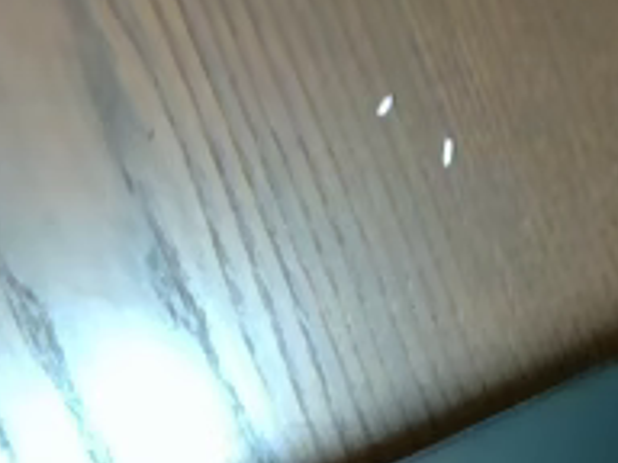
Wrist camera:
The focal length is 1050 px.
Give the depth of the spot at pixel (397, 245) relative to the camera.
30 cm or so.

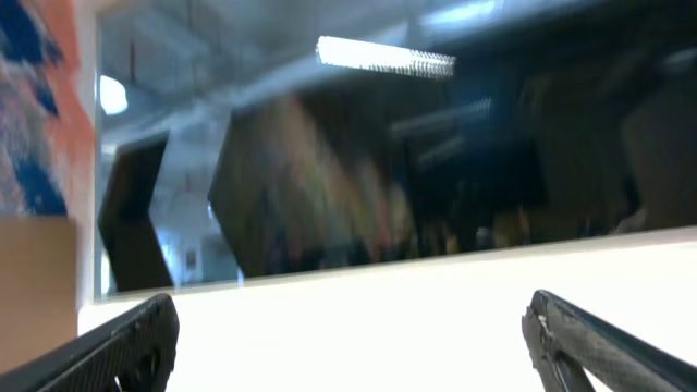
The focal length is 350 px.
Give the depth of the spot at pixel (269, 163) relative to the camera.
82 cm or so.

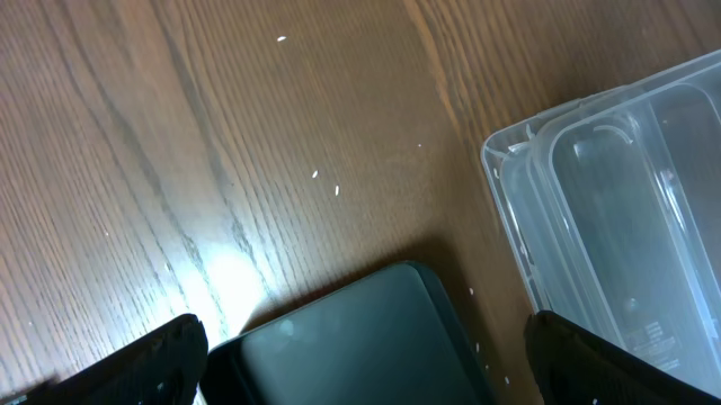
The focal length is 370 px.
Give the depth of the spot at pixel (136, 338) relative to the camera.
30 cm or so.

